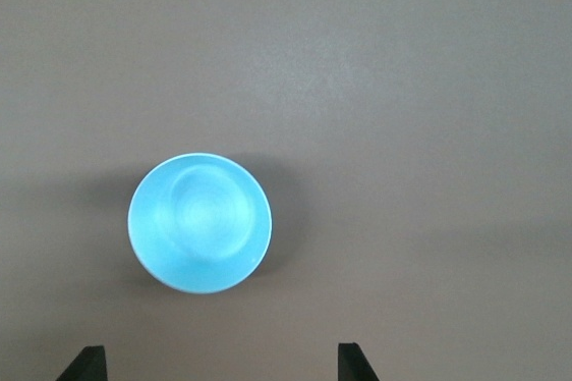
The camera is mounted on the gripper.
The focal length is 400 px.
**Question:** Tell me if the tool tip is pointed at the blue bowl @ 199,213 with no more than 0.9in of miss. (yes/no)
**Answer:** No.

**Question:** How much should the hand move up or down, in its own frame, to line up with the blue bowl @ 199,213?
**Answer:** Up: 3.1cm.

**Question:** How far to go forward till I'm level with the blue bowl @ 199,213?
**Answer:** 21.6cm.

